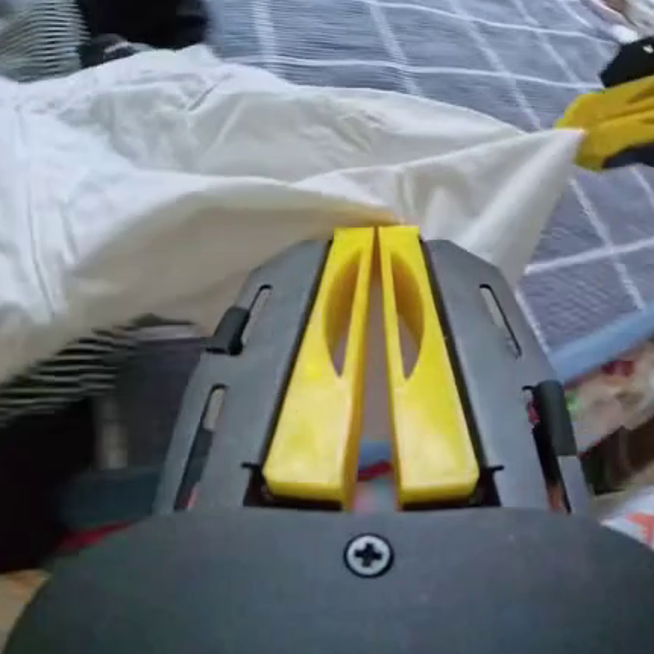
Find the distance between point [527, 75] and point [424, 578]. (in m) Format: JSON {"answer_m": 0.691}
Estimate the distance from the camera to point [434, 402]. (in m) Format: JSON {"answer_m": 0.077}
how far away is point [66, 433] from the camera in this shot
(in m) Format: JSON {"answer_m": 0.249}
Can you tell how far point [424, 578] is from the camera in m? Format: JSON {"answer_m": 0.051}
